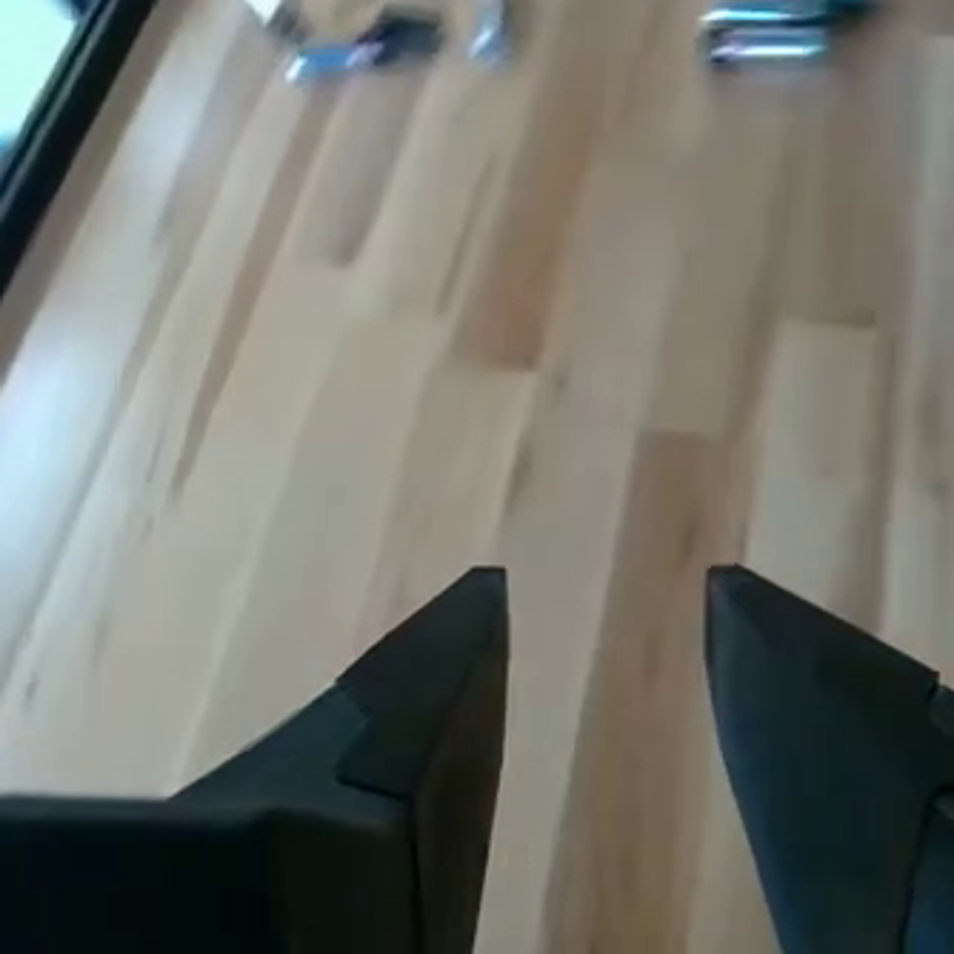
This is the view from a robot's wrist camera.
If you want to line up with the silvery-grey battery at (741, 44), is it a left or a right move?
Right

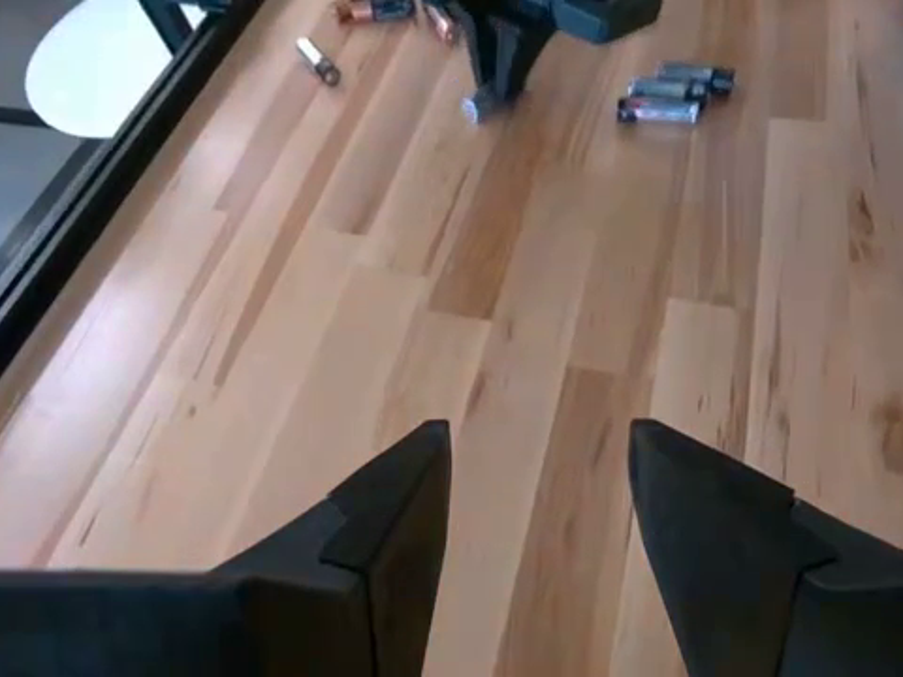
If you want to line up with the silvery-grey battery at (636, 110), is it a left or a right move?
Right

